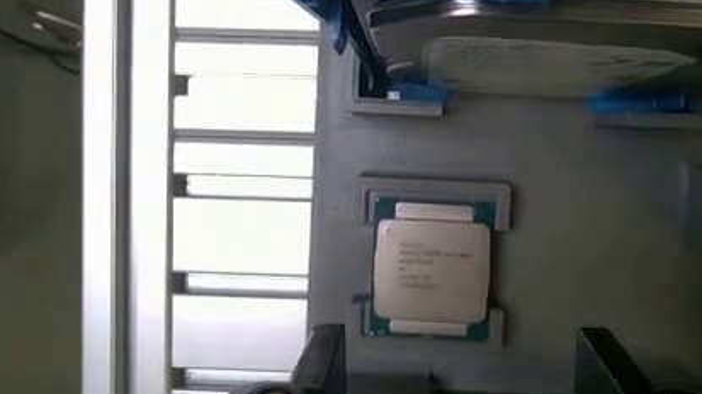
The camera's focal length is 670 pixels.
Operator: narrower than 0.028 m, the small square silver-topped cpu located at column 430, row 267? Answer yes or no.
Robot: No.
